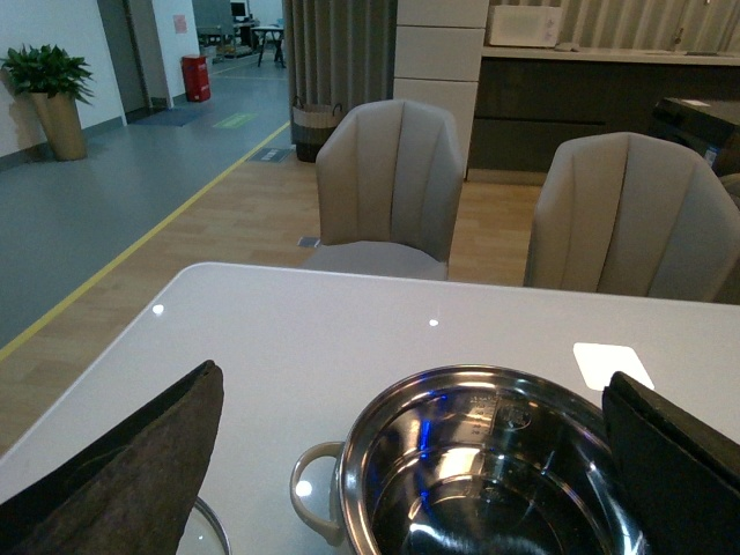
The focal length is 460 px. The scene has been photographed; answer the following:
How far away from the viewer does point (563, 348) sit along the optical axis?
0.694 meters

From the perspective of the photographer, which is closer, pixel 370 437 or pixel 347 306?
pixel 370 437

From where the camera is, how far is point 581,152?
3.695 feet

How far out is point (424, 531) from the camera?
40.1 centimetres

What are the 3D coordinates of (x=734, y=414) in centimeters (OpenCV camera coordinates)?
(46.4, 16.5, 58.0)

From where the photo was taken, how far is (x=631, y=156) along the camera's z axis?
1.130 meters

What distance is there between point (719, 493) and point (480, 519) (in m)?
0.389

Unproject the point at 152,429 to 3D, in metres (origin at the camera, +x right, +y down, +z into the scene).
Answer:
(-0.035, 0.024, 0.075)

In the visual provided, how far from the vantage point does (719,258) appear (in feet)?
3.537

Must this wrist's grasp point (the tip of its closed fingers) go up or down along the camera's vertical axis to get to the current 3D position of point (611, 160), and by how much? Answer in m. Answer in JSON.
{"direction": "up", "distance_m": 0.329}

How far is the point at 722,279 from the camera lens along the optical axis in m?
1.090

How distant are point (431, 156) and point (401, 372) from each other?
92.5 centimetres

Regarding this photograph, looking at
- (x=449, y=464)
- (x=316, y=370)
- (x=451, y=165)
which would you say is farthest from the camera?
(x=451, y=165)

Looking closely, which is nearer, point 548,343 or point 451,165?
point 548,343

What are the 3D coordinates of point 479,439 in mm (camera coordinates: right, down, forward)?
(104, 147, 433)

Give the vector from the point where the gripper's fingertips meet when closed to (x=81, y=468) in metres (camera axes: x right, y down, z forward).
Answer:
(-0.051, 0.005, -0.035)

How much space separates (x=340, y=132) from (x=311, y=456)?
4.041 ft

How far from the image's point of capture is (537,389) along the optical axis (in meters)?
0.412

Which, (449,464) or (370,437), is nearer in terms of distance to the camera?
(370,437)

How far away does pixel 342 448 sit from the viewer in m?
0.356

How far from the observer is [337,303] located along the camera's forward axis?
79.5 centimetres

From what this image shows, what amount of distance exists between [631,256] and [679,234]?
0.384 feet

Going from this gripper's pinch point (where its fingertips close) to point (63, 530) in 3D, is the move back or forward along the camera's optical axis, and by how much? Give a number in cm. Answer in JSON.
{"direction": "back", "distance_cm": 4.5}

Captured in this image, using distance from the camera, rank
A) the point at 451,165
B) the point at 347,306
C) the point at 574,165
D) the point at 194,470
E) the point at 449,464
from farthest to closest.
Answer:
the point at 451,165 > the point at 574,165 > the point at 347,306 > the point at 449,464 > the point at 194,470

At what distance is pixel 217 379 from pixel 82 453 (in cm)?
3.1

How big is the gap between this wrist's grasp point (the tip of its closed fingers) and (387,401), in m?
0.304

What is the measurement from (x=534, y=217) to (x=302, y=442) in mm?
871
